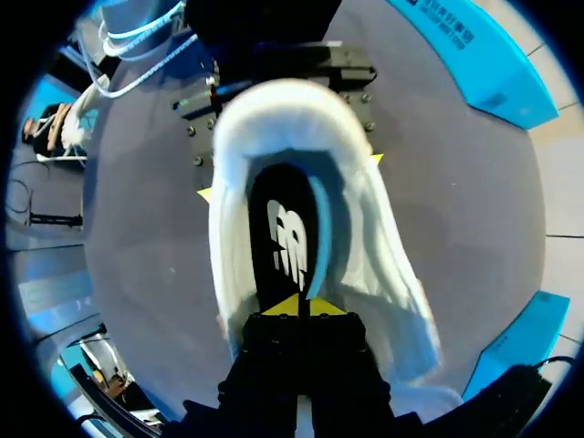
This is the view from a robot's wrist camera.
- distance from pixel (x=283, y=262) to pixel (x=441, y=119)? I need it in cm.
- 23.6 centimetres
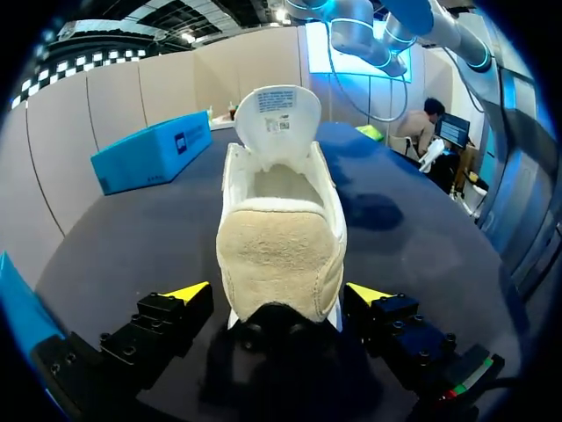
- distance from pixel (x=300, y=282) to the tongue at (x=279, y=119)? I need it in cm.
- 13.5 centimetres
